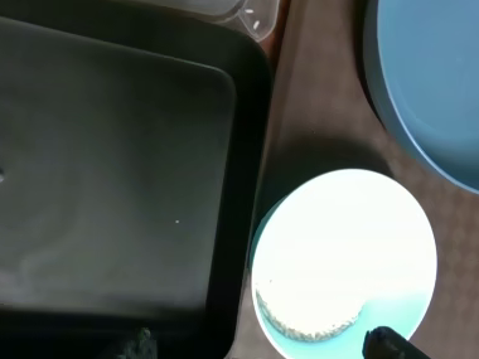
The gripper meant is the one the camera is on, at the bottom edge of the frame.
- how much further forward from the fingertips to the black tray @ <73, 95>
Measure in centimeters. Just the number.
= 16.0
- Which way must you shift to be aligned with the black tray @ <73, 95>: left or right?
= left
